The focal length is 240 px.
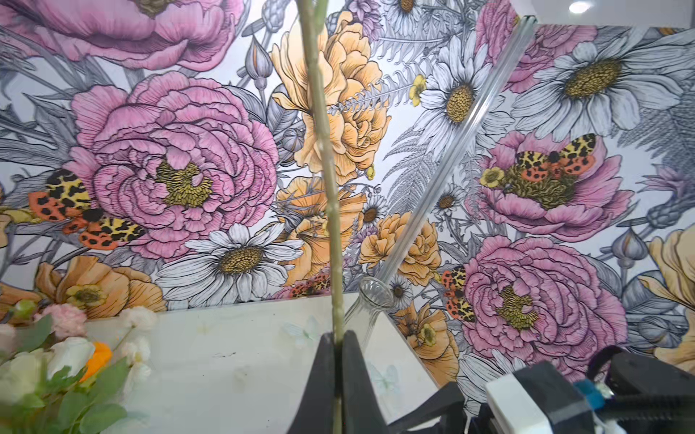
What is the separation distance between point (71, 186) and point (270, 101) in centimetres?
35.2

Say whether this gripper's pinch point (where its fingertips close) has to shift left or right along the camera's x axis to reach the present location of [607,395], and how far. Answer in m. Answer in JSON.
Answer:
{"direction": "right", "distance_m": 0.183}

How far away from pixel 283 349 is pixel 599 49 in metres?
1.012

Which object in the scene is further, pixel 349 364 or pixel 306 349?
pixel 306 349

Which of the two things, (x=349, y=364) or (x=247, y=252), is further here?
(x=247, y=252)

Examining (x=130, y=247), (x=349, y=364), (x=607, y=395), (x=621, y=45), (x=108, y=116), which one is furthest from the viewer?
(x=621, y=45)

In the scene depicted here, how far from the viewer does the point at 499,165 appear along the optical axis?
0.712m

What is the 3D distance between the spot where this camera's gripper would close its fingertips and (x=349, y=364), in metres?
0.021

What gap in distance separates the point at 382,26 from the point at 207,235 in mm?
570

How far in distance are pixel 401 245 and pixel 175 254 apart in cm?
71.3

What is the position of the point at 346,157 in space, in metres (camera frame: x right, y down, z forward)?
(0.020, -0.125, 0.630)

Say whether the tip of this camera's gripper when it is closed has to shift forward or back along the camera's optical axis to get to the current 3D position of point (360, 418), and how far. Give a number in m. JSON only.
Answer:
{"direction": "back", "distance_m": 0.036}

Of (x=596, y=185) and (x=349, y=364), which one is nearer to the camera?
(x=349, y=364)

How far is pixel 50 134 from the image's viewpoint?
0.355 meters

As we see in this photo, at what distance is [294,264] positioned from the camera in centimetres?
72.0

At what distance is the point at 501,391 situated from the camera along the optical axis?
0.512 ft

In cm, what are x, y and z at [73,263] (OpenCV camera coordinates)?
(-48.7, 9.4, 44.8)

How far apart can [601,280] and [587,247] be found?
0.068 meters

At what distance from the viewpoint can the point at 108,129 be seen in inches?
15.08

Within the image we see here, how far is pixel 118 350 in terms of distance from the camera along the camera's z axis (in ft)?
1.461

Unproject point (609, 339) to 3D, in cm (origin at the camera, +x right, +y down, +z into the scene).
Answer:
(57.1, 25.7, 51.3)

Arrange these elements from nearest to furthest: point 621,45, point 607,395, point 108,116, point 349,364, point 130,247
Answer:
1. point 349,364
2. point 607,395
3. point 108,116
4. point 130,247
5. point 621,45

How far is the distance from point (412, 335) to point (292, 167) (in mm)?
708

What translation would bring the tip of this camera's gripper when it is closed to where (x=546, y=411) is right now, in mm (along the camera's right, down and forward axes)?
(119, 57, 44)

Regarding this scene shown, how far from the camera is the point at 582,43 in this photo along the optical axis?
23.47 inches

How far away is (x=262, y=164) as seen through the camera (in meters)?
0.531

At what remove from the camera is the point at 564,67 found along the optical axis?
0.619 meters
